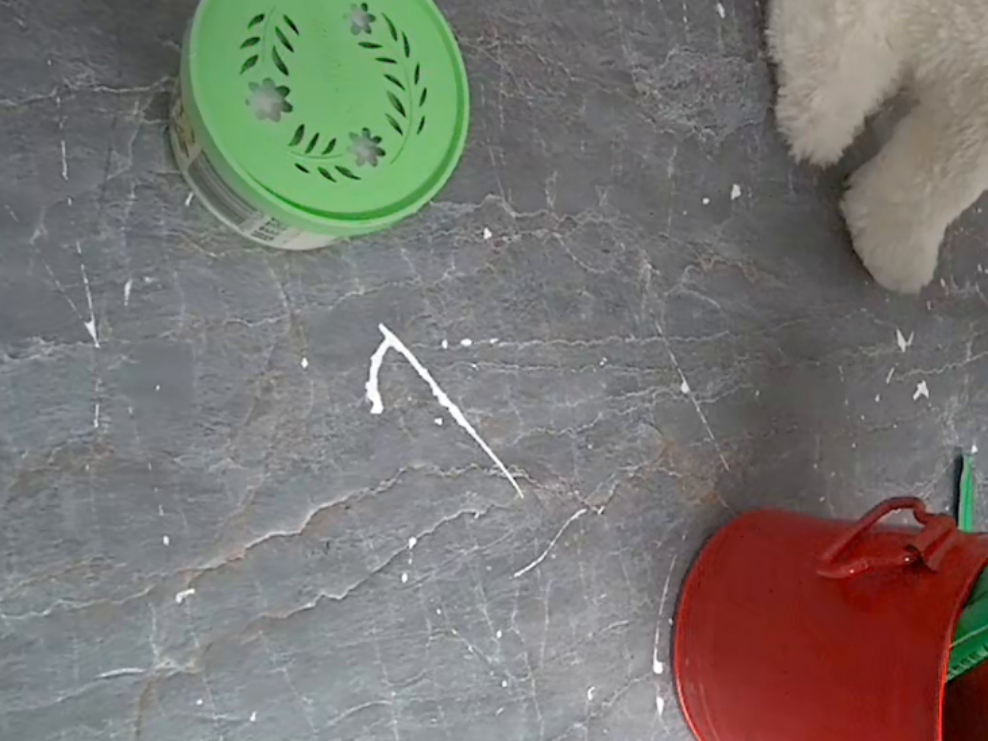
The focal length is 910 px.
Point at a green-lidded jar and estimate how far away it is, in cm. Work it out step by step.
Pixel: (321, 112)
Opposite edges: (179, 72), (467, 118)
Apparent size = √((467 - 179)² + (118 - 72)²) = 292 px
Actual size ≈ 6.8 cm
Distance from the camera = focal length × actual size / apparent size = 910 × 6.8 / 292 = 21.2 cm
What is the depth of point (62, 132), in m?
0.228
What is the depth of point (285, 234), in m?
0.237
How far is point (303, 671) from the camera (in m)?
0.252
